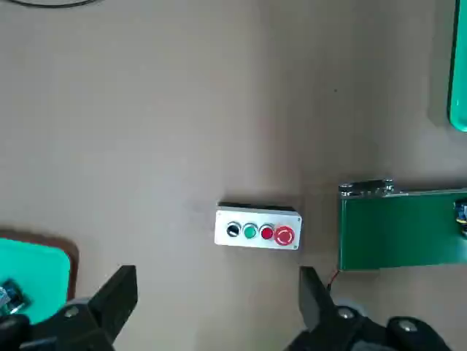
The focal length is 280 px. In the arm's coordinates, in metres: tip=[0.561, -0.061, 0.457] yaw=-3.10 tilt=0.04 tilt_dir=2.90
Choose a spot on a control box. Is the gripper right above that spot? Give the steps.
Control box: pixel (266, 227)
Where the gripper would land: (226, 173)
Gap right in the picture ≈ 0.078 m
Gap up in the picture ≈ -0.095 m
Picture right, in the arm's axes = (cos(yaw), sin(yaw)) = (cos(-3.10), sin(-3.10)) = (-0.999, -0.042)
Picture up, in the arm's axes = (-sin(yaw), cos(yaw)) = (0.042, -0.999)
Move = gap right × picture right + gap up × picture up = 0.078 × (-0.999, -0.042) + (-0.095) × (0.042, -0.999) = (-0.082, 0.092) m
New position = tip + move = (0.561, -0.061) + (-0.082, 0.092) = (0.479, 0.031) m
Length of the move = √((-0.082)² + 0.092²) = 0.123 m
Lined up (within 0.02 m)? 0.123 ≥ 0.02, so no
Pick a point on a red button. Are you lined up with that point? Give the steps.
Red button: pixel (284, 235)
Where the gripper would land: (226, 173)
Gap right in the picture ≈ 0.113 m
Gap up in the picture ≈ -0.110 m
Picture right, in the arm's axes = (cos(yaw), sin(yaw)) = (cos(-3.10), sin(-3.10)) = (-0.999, -0.042)
Picture up, in the arm's axes = (-sin(yaw), cos(yaw)) = (0.042, -0.999)
Move = gap right × picture right + gap up × picture up = 0.113 × (-0.999, -0.042) + (-0.110) × (0.042, -0.999) = (-0.118, 0.105) m
New position = tip + move = (0.561, -0.061) + (-0.118, 0.105) = (0.443, 0.044) m
Length of the move = √((-0.118)² + 0.105²) = 0.158 m
Lined up (within 0.02 m)? 0.158 ≥ 0.02, so no
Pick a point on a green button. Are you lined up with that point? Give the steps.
Green button: pixel (250, 230)
Where the gripper would land: (226, 173)
Gap right in the picture ≈ 0.047 m
Gap up in the picture ≈ -0.102 m
Picture right, in the arm's axes = (cos(yaw), sin(yaw)) = (cos(-3.10), sin(-3.10)) = (-0.999, -0.042)
Picture up, in the arm's axes = (-sin(yaw), cos(yaw)) = (0.042, -0.999)
Move = gap right × picture right + gap up × picture up = 0.047 × (-0.999, -0.042) + (-0.102) × (0.042, -0.999) = (-0.051, 0.100) m
New position = tip + move = (0.561, -0.061) + (-0.051, 0.100) = (0.510, 0.039) m
Length of the move = √((-0.051)² + 0.100²) = 0.112 m
Lined up (within 0.02 m)? 0.112 ≥ 0.02, so no
